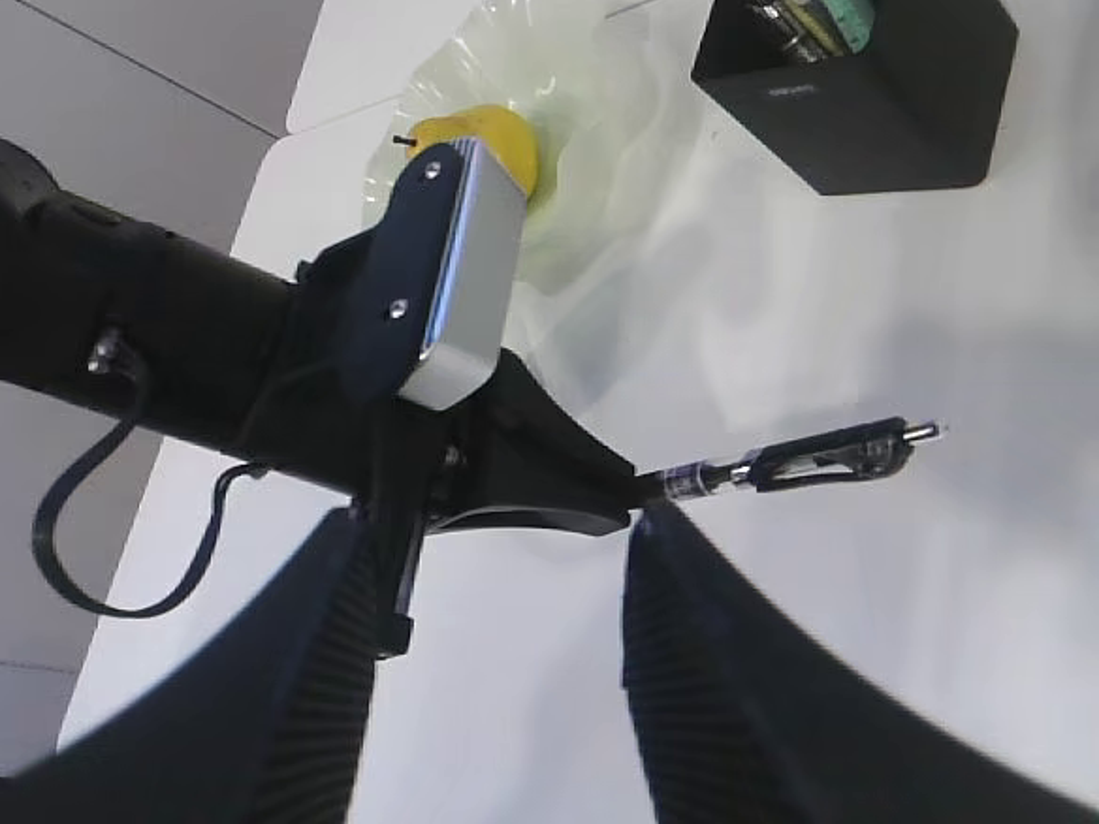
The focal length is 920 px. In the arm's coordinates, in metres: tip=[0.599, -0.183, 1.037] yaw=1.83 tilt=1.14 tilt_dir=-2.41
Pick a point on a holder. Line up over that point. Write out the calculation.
Holder: at (855, 83)
Where the gripper would land: (1074, 707)
Gap right in the image: about 0.011 m (measured in the arm's xy plane; from this camera angle, the point appears left of the landing spot)
Gap up in the image: about 0.196 m
Image right, in the arm's axes = (cos(yaw), sin(yaw)) = (cos(1.83), sin(1.83)) = (-0.256, 0.967)
Image up, in the arm's axes = (-sin(yaw), cos(yaw)) = (-0.967, -0.256)
Move = gap right * image right + gap up * image up = 0.011 * (-0.256, 0.967) + 0.196 * (-0.967, -0.256) = (-0.192, -0.040) m
Goal = tip + move = (0.599, -0.183) + (-0.192, -0.040) = (0.407, -0.223) m
Length of the move = sqrt((-0.192)^2 + (-0.040)^2) = 0.196 m
Already lined up (within 0.02 m)? 0.196 >= 0.02, so no
